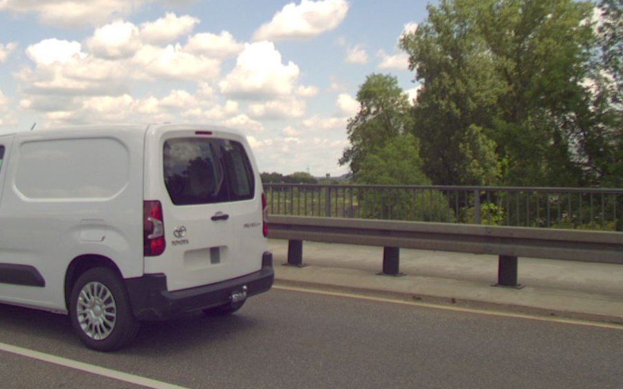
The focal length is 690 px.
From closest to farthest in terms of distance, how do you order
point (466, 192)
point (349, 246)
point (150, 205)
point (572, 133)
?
point (150, 205)
point (349, 246)
point (466, 192)
point (572, 133)

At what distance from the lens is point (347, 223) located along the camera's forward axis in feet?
17.5

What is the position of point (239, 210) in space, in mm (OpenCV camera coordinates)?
(-489, 105, 4598)

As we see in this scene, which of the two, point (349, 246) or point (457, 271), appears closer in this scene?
point (349, 246)

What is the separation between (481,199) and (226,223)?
692 cm

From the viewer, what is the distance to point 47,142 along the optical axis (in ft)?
18.6

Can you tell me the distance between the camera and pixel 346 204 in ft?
17.7

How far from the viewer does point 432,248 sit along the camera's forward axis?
26.6 ft

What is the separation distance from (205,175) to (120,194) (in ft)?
2.65

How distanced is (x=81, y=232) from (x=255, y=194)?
1.64 metres

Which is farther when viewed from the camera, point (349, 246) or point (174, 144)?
point (349, 246)

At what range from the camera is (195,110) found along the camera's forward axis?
15.4 feet

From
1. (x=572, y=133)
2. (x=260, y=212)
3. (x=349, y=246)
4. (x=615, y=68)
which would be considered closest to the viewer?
(x=260, y=212)

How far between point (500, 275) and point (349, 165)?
13.2 feet

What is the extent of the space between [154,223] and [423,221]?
398cm

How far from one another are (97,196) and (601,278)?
6130 millimetres

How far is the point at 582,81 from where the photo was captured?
38616 millimetres

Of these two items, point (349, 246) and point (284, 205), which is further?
point (349, 246)

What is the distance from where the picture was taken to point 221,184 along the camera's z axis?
472 centimetres

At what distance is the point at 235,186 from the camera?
15.3ft

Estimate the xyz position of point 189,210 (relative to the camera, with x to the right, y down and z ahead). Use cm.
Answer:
(-86, 11, 479)

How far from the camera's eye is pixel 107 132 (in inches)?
209

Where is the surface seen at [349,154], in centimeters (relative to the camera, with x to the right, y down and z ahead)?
(29, -31, 563)
